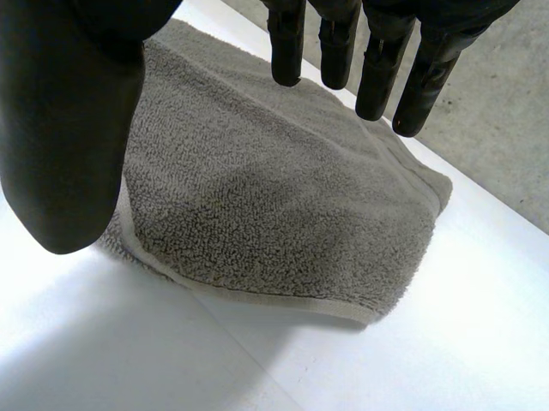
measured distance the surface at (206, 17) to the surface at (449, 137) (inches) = 17.8
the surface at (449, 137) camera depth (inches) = 22.2
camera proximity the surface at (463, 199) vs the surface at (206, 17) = surface at (463, 199)
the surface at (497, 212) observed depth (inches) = 19.5
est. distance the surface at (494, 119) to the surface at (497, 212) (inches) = 5.8
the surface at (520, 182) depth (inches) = 20.9
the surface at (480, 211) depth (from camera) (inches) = 18.2
